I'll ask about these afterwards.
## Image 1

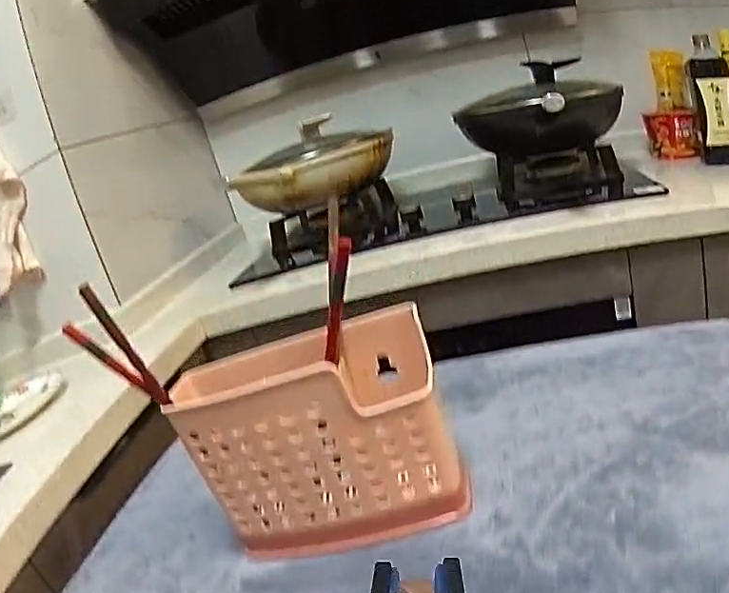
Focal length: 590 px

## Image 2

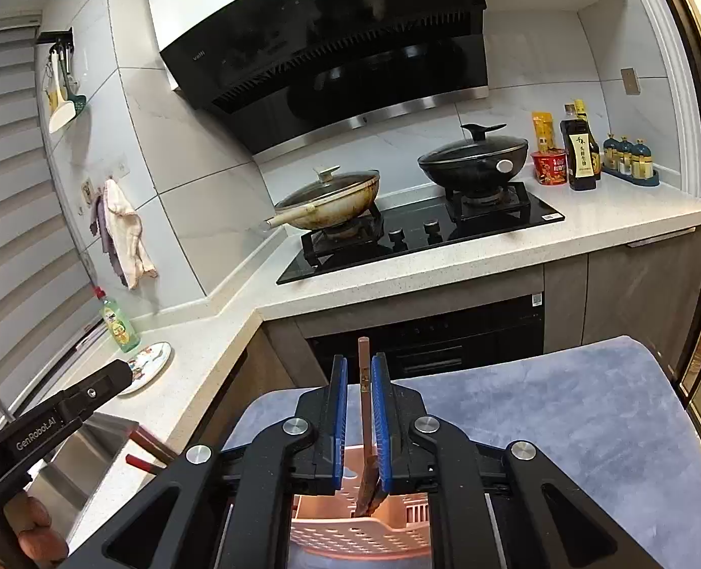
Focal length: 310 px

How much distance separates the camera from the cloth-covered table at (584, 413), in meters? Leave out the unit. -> 0.277
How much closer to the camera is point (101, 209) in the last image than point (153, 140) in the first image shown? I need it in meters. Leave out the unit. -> 0.542
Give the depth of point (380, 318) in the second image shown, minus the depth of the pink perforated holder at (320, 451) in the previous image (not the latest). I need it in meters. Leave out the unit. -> 0.325
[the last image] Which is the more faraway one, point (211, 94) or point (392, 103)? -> point (392, 103)
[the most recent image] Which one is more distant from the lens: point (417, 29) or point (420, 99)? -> point (420, 99)
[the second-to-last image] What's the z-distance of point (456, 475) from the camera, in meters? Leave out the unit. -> 0.395
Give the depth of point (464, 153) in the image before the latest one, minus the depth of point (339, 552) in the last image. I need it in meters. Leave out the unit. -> 1.125
